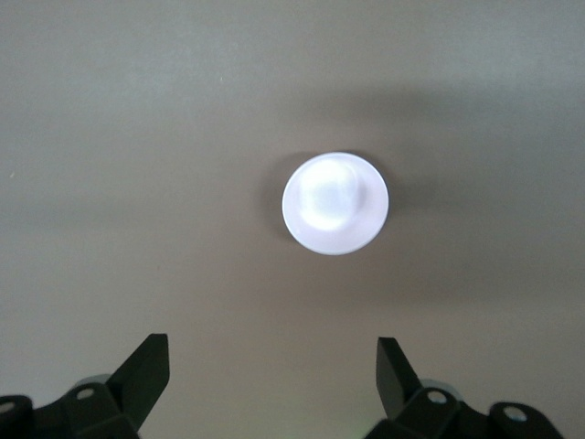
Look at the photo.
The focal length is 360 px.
Prompt: How much distance lies between the spot at (394, 328) and the spot at (462, 176), point to point? Use mm. Leave out the unit.
Response: 227

Prompt: I want to know how far the spot at (306, 251) is from the camera. Use mm. Leave out the unit.
Response: 460

Prompt: Tell me the distance from the viewpoint to the spot at (462, 176). Use mm. Leave out the unit.
Response: 428

Prompt: How much farther into the scene does the spot at (313, 357) lie than the spot at (557, 112)? Use mm. Leave out the unit.
Response: 115

Prompt: Between the spot at (371, 196) and the spot at (394, 328), which is nearer the lens?
Response: spot at (371, 196)

Prompt: please estimate depth for the spot at (273, 275)
Use mm. Leave out the unit.
Response: 472

Prompt: Measure the straight-line distance from the spot at (306, 251) to the spot at (273, 275). Use mm. Leave out the unit.
Response: 56

